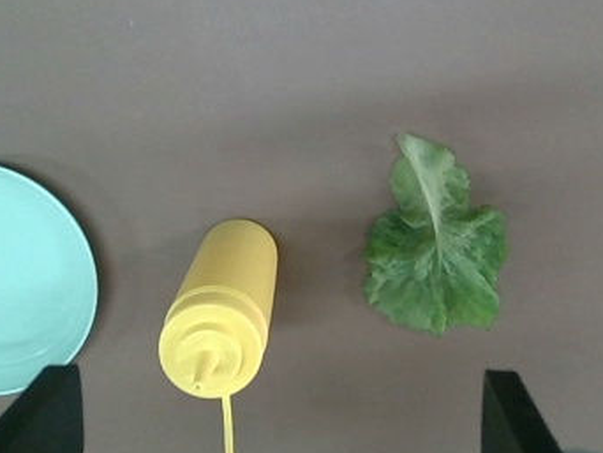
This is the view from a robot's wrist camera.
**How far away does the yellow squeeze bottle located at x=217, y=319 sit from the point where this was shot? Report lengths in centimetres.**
39.6 cm

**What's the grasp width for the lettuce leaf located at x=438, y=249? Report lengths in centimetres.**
11.0 cm

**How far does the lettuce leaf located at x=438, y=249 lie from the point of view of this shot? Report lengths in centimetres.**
54.2 cm

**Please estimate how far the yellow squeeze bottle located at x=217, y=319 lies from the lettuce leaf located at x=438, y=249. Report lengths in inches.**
8.3 in

